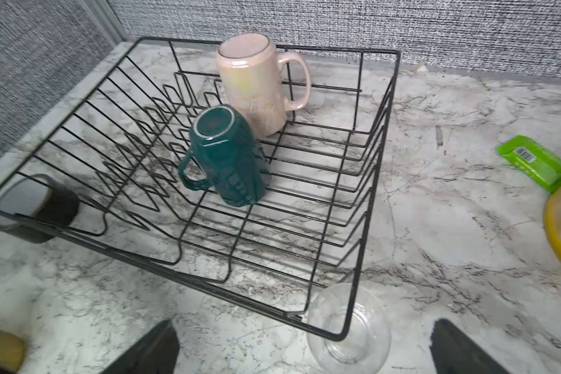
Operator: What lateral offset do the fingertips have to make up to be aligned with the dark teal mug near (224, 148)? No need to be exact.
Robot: left 9 centimetres
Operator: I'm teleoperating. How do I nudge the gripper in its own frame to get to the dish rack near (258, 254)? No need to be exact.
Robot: left 7 centimetres, down 14 centimetres, forward 22 centimetres
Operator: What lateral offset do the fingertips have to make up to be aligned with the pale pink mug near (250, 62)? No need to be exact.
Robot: left 7 centimetres
